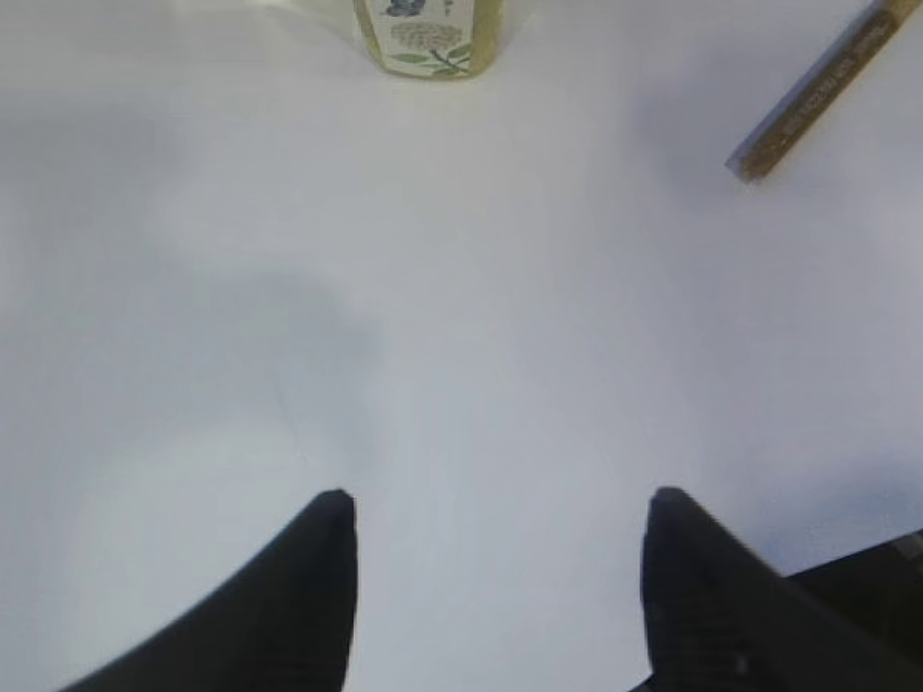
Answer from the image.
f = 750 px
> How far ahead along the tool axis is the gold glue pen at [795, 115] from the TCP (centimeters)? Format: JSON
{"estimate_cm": 25.1}
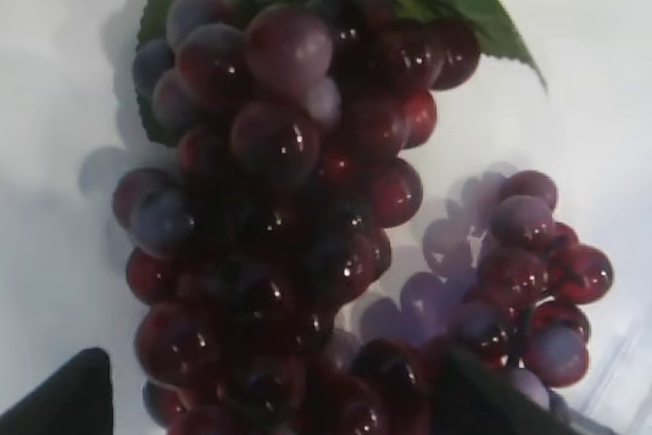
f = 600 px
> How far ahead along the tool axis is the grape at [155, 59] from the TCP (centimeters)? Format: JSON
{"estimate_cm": 6.0}
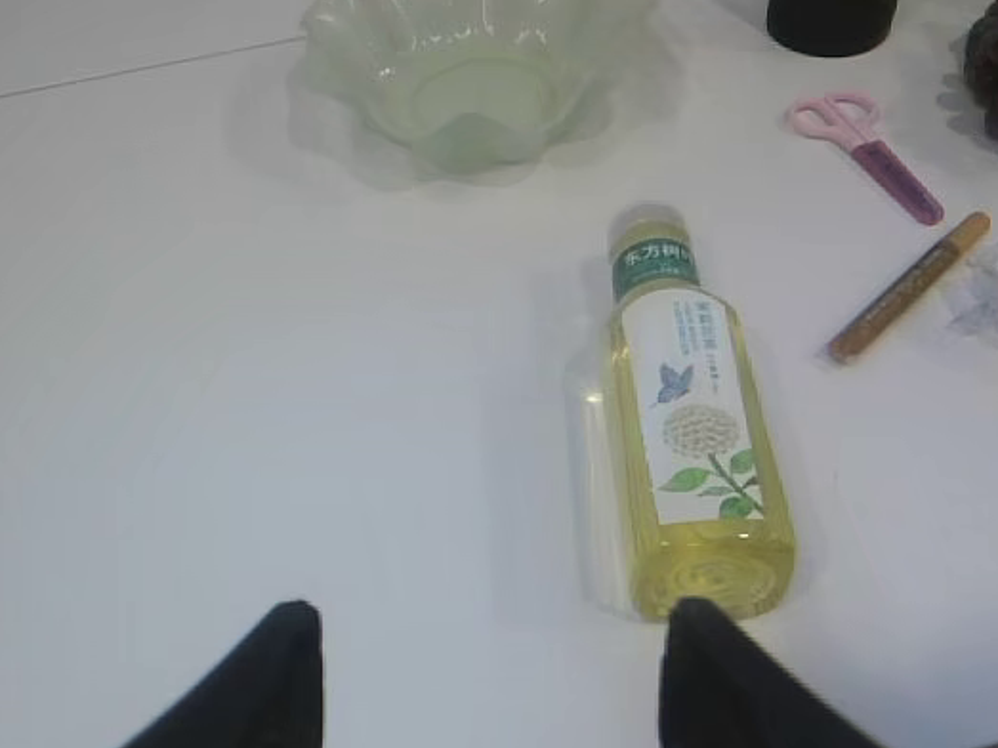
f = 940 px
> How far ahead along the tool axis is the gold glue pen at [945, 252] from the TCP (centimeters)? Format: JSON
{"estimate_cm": 37.6}
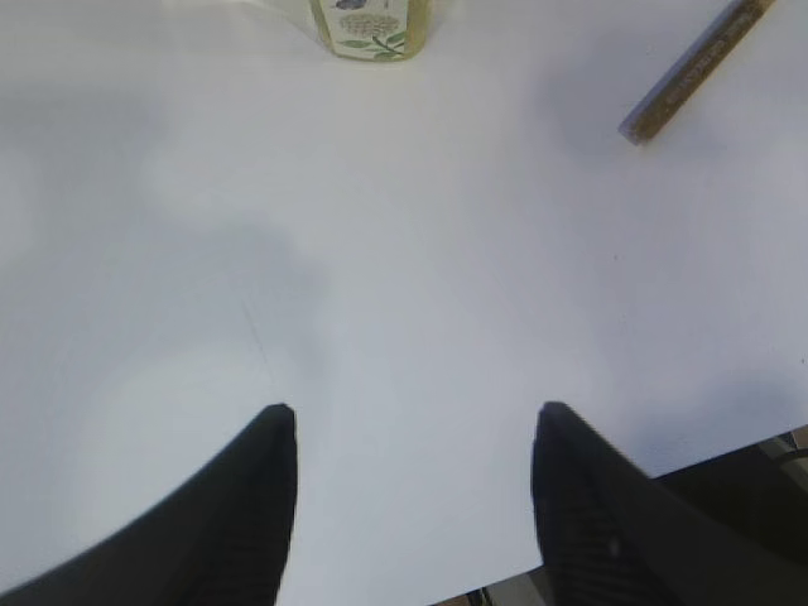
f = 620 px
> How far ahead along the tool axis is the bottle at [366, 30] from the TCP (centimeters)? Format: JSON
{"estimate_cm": 21.9}
